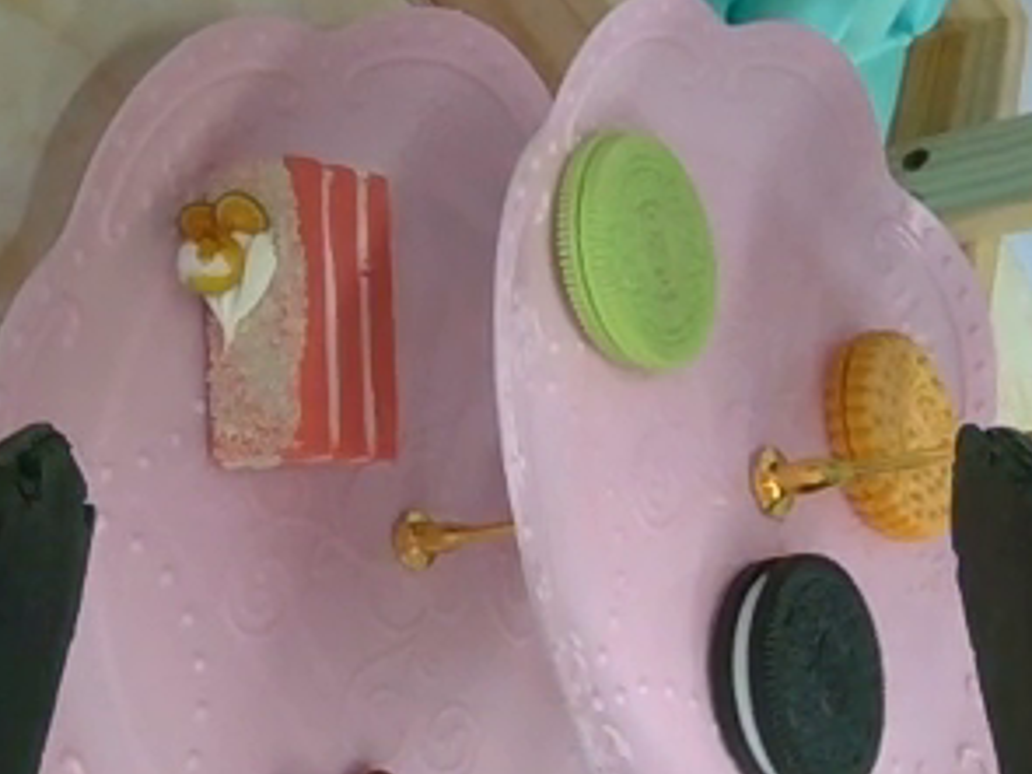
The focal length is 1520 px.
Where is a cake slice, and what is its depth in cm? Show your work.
Pixel: (288, 236)
Opposite edges: (281, 158), (295, 463)
Apparent size = √((295 - 281)² + (463 - 158)²) = 305 px
Physical size ≈ 6.4 cm
Distance = focal length × physical size / apparent size = 1520 × 6.4 / 305 = 31.9 cm
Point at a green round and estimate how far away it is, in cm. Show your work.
Pixel: (627, 211)
Opposite edges: (636, 134), (636, 365)
Apparent size = 365 - 134 = 231 px
Physical size ≈ 4.3 cm
Distance = focal length × physical size / apparent size = 1520 × 4.3 / 231 = 28.3 cm
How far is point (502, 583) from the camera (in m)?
0.392
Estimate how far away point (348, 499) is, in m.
0.356
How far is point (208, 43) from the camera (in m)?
0.328
